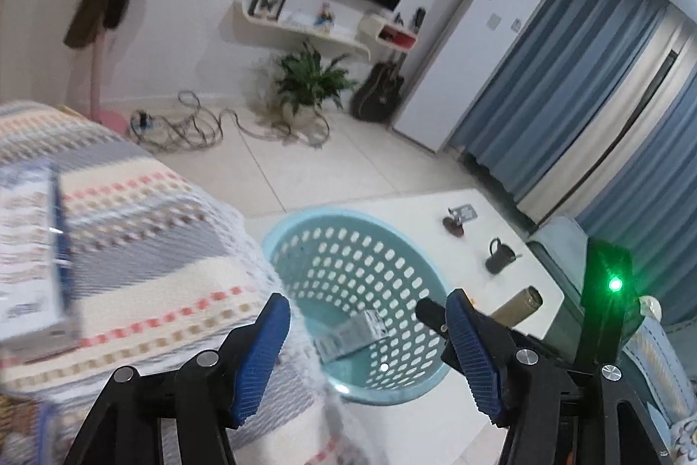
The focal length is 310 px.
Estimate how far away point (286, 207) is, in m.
1.335
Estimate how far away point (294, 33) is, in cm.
156.1
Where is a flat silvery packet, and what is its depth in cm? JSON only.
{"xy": [352, 334], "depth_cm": 46.5}
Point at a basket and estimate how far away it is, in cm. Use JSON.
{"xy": [314, 225], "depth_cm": 40.9}
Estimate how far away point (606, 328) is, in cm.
10.9
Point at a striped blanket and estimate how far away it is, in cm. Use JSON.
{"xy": [160, 249], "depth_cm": 18.0}
